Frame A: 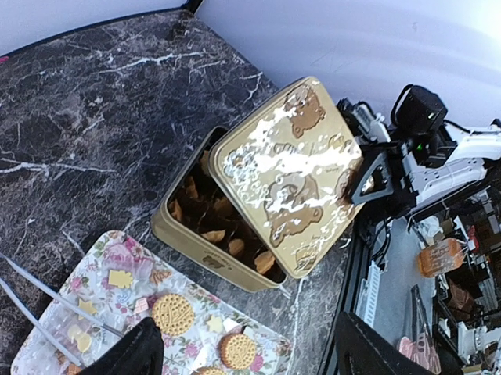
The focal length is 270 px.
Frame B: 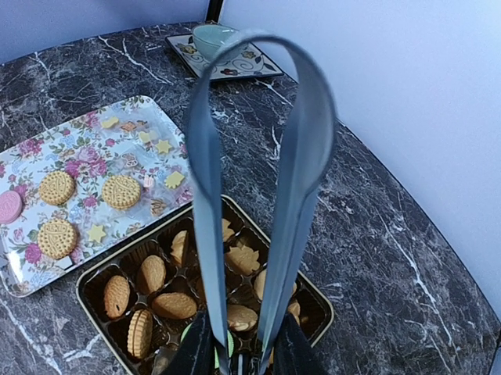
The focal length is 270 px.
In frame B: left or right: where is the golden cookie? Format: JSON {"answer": "left"}
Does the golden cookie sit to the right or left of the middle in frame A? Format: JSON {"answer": "left"}
